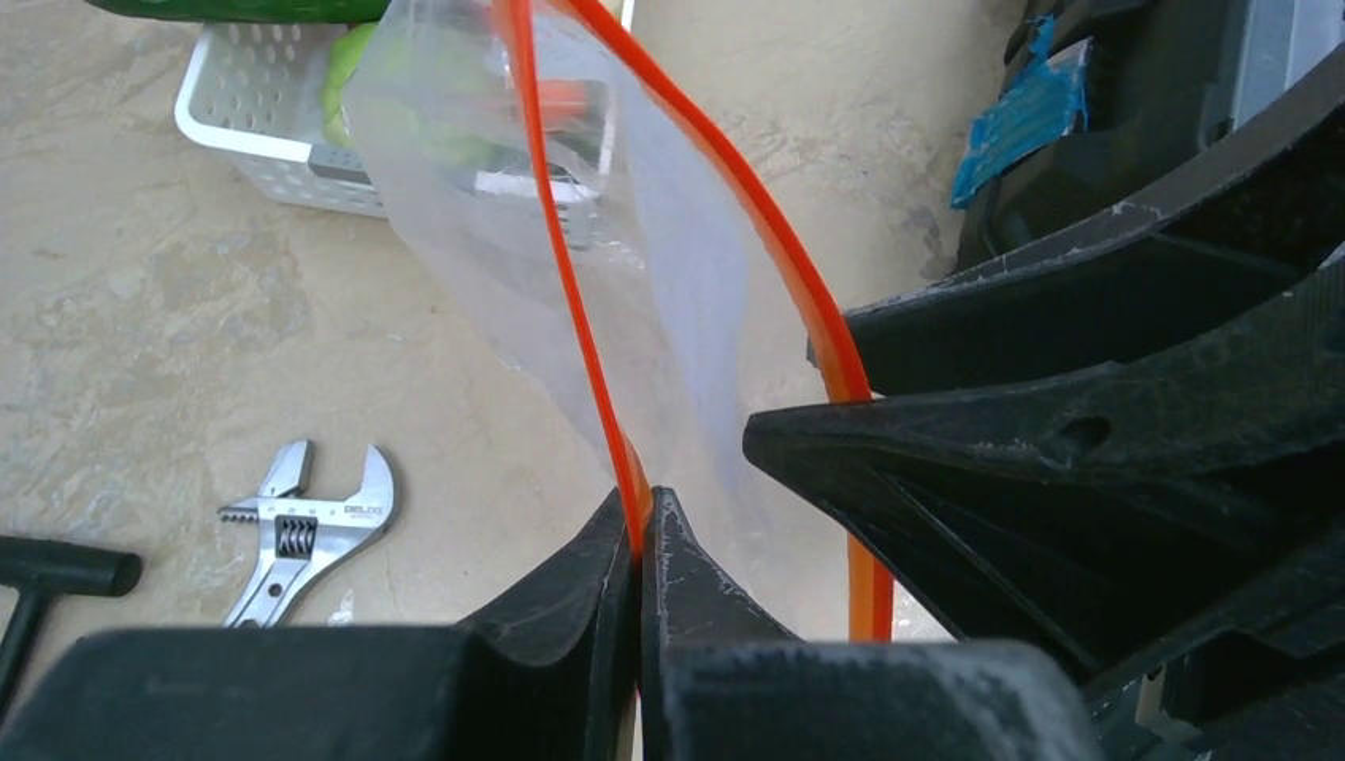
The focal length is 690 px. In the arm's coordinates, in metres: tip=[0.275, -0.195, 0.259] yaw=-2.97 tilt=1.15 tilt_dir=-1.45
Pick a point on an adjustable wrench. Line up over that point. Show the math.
Adjustable wrench: pixel (314, 531)
Where the gripper would land: (611, 559)
Offset right in the picture: about -0.153 m
Offset up in the picture: about 0.010 m
Picture right, in the arm's axes = (cos(yaw), sin(yaw)) = (cos(-2.97), sin(-2.97)) = (-0.985, -0.171)
Picture up, in the arm's axes = (-sin(yaw), cos(yaw)) = (0.171, -0.985)
Move = offset right * picture right + offset up * picture up = -0.153 * (-0.985, -0.171) + 0.010 * (0.171, -0.985) = (0.152, 0.016) m
New position = tip + move = (0.275, -0.195) + (0.152, 0.016) = (0.427, -0.179) m
Distance to move = sqrt(0.152^2 + 0.016^2) = 0.153 m
Lined up before moving (within 0.02 m)? 0.153 >= 0.02, so no
